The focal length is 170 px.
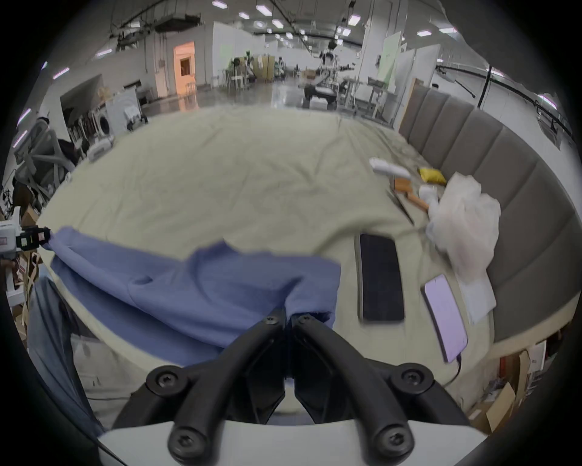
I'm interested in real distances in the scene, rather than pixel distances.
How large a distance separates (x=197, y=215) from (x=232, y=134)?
379 mm

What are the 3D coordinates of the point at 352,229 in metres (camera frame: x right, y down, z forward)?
(0.112, -0.008, 0.304)

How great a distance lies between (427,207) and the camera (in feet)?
1.204

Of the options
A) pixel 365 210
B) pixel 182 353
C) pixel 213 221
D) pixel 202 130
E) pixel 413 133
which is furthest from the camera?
pixel 413 133

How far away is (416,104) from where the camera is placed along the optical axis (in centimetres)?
54.7

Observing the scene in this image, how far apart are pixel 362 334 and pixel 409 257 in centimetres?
17.7

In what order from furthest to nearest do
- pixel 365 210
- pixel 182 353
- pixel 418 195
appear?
1. pixel 418 195
2. pixel 365 210
3. pixel 182 353

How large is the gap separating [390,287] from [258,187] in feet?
1.007

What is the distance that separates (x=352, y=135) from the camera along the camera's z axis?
597mm

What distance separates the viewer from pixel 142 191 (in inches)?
12.10

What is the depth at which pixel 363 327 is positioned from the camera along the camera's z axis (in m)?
0.205

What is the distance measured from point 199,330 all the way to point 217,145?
1.629 ft

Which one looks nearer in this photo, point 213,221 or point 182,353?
point 182,353

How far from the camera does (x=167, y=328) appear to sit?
0.154m

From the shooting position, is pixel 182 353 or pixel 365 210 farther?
pixel 365 210

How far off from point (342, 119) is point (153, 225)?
0.920m

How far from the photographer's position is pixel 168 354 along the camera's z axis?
0.449ft

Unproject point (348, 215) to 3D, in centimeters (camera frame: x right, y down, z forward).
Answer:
(11.2, -3.5, 32.3)

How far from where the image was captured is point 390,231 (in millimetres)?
311

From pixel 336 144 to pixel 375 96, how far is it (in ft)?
14.047

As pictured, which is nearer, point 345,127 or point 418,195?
point 418,195

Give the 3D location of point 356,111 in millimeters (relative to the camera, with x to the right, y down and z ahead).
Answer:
(1382, -2580, 2885)

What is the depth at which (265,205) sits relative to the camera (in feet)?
1.037
